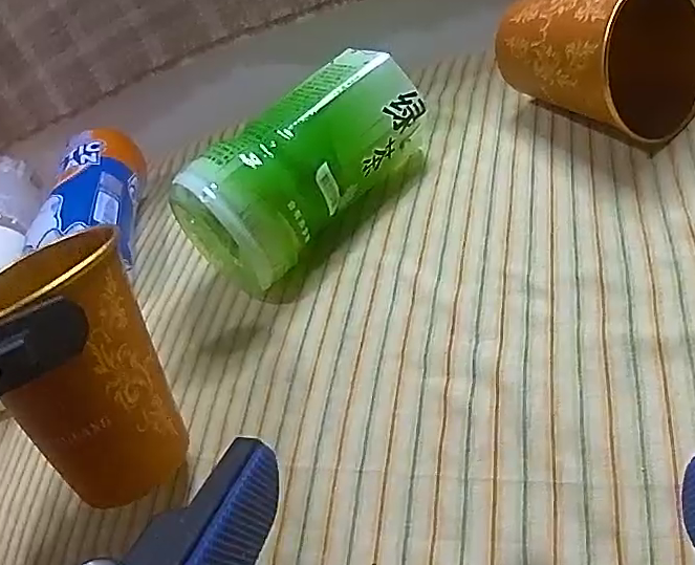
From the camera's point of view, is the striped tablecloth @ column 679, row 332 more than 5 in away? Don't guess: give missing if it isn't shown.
yes
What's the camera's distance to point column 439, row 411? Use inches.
8.6
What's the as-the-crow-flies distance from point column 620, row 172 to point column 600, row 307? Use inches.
3.0
